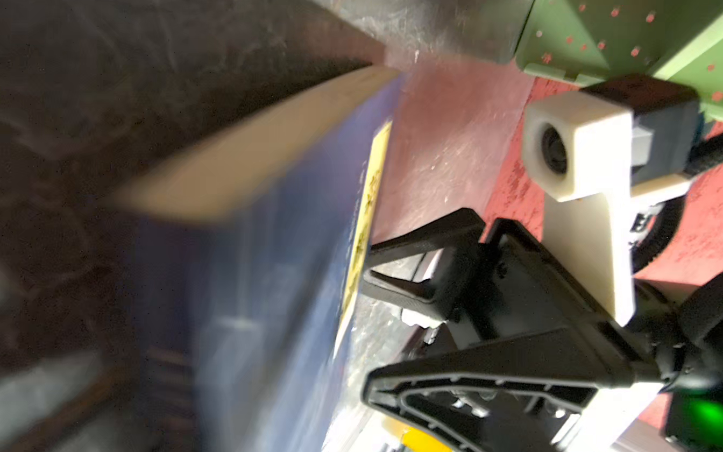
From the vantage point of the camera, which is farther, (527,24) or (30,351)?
(527,24)

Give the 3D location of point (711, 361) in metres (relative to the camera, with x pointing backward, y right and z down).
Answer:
(-0.173, 0.159, 0.057)

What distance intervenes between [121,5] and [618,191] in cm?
15.1

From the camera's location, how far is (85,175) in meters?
0.066

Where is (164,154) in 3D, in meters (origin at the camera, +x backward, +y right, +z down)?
(-0.078, -0.044, -0.015)

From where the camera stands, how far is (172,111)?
2.99 inches

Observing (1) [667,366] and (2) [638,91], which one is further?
(1) [667,366]

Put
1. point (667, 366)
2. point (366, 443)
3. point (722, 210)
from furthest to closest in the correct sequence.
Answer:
point (722, 210)
point (366, 443)
point (667, 366)

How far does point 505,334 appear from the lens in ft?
0.616

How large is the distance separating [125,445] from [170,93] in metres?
0.089

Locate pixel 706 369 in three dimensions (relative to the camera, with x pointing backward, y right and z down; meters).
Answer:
(-0.182, 0.165, 0.063)

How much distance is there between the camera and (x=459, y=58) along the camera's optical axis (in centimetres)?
23.3

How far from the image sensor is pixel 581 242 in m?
0.159

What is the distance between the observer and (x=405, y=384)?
135 millimetres

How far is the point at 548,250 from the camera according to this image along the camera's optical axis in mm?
188

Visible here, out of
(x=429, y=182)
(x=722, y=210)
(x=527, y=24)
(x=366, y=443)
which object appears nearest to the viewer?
(x=429, y=182)

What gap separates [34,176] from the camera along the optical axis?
59 mm

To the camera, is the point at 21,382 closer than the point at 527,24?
Yes

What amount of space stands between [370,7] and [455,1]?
0.092m

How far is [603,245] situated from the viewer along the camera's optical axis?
14.5 cm

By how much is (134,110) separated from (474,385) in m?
0.127

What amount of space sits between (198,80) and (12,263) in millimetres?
47

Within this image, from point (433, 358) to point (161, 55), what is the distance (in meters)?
0.120
